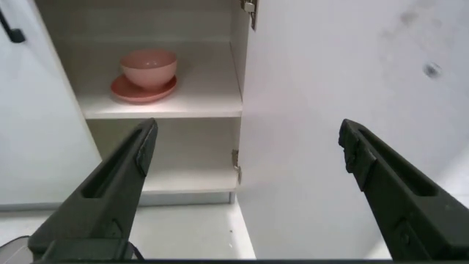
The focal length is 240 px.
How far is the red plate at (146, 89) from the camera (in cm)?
58.5
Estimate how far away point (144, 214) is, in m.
0.77
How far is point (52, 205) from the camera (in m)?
0.75
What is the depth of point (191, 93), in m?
0.58
